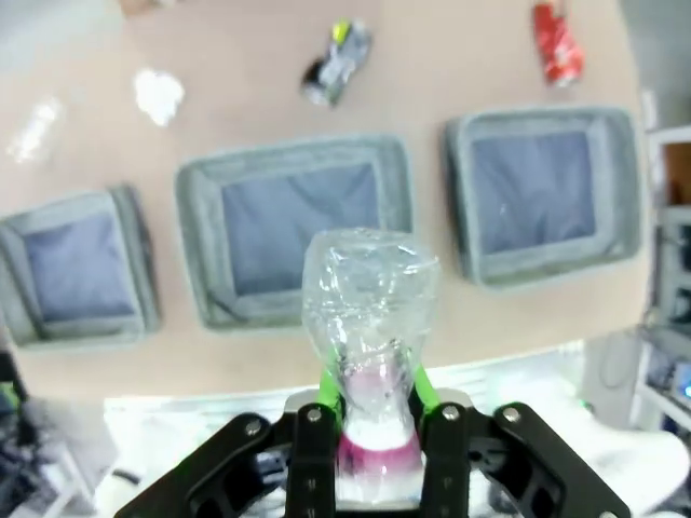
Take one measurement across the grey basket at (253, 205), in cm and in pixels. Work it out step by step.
Physical size ≈ 28.9 cm
Edges: (184, 248), (412, 219)
Size in the image = √((412 - 184)² + (248 - 219)²) = 230 px
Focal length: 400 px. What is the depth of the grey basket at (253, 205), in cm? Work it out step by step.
Distance from the camera = focal length × physical size / size in the image = 400 × 28.9 / 230 = 50.3 cm
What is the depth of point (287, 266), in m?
0.540
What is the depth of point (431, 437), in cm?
9.9
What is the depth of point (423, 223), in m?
0.536
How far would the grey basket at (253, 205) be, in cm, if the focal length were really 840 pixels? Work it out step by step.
Distance from the camera = focal length × physical size / size in the image = 840 × 28.9 / 230 = 105.5 cm
